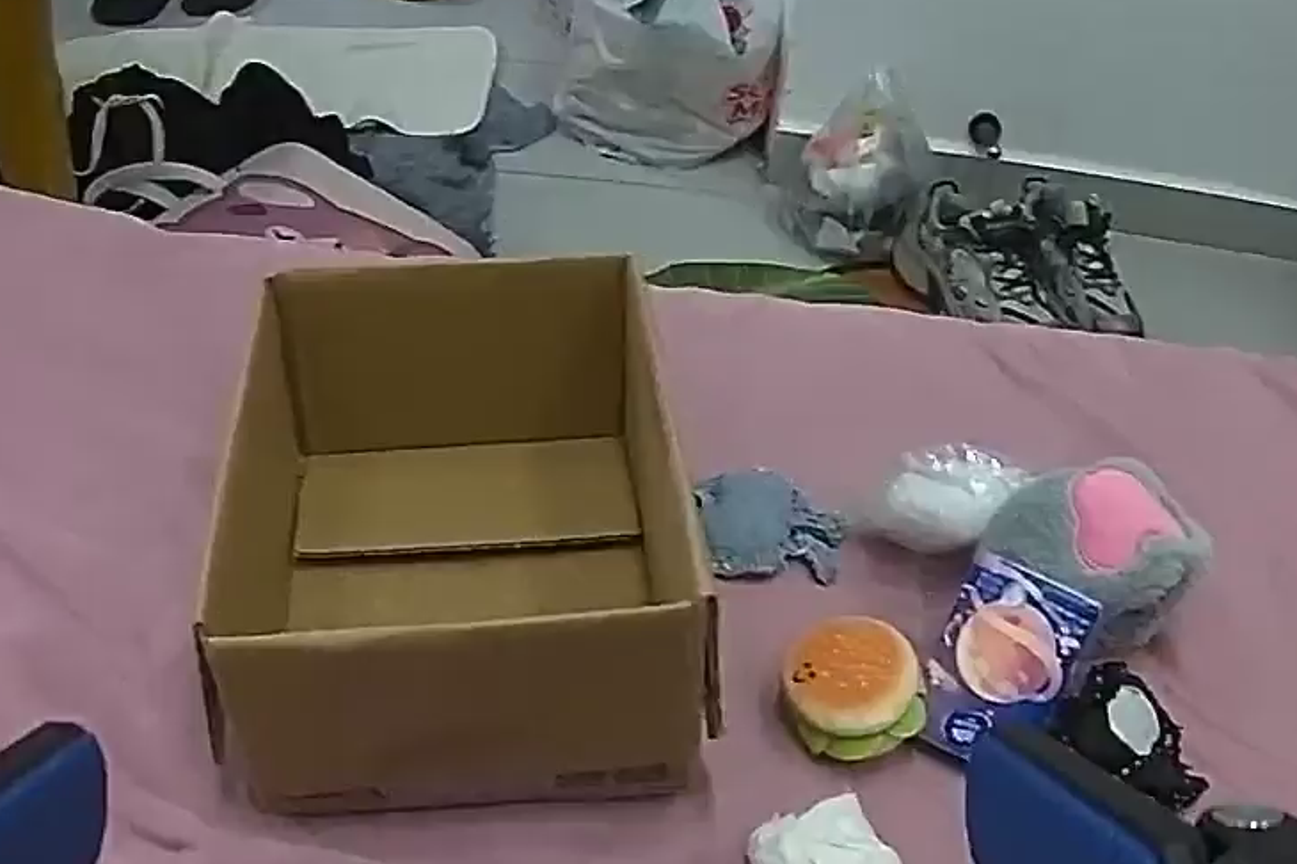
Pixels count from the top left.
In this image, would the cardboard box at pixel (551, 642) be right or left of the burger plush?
Left
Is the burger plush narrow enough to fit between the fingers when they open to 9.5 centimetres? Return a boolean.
True
